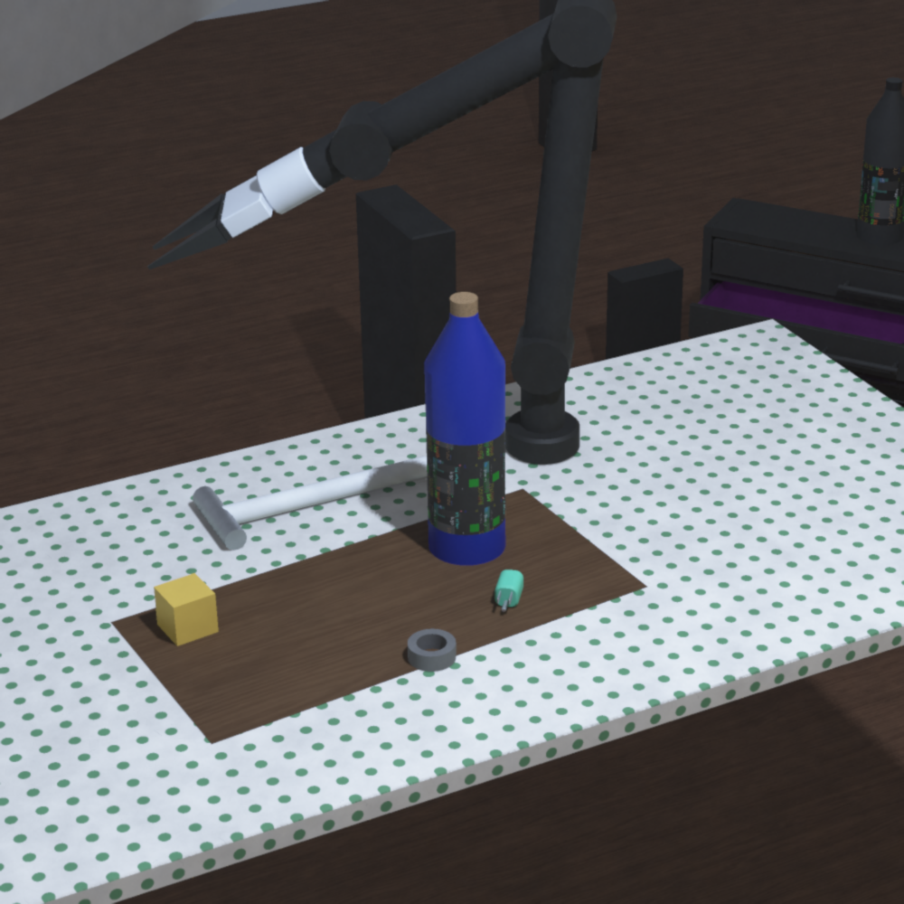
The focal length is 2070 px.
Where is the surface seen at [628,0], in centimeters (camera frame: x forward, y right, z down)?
(684.3, 58.5, -149.5)

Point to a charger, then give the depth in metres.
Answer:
(509, 588), 2.236 metres

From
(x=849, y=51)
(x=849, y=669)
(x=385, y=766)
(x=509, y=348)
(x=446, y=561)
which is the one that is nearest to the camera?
(x=385, y=766)

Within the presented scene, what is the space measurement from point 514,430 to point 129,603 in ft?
1.762

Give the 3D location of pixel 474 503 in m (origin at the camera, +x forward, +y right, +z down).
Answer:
(2.286, 0.024, 0.057)

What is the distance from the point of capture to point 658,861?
3106mm

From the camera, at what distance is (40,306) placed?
4845mm

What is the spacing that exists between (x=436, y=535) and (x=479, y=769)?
375 millimetres

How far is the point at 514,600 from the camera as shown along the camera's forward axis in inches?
88.26

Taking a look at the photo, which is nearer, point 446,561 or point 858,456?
point 446,561

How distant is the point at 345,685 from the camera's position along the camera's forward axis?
212.9 cm

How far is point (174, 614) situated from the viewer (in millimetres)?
2176

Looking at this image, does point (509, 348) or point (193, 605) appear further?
point (509, 348)

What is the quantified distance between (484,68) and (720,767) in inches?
55.53

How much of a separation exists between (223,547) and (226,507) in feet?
0.173

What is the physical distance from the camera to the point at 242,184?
8.170 feet

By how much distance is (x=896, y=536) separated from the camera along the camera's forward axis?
7.765ft

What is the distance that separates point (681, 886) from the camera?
10.032ft
